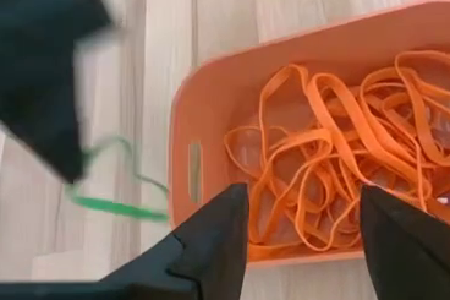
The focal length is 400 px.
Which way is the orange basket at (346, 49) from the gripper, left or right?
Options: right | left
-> right
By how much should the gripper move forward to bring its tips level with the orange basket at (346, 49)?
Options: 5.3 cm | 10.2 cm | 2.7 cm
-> 10.2 cm
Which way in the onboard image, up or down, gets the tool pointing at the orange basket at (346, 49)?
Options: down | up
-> up
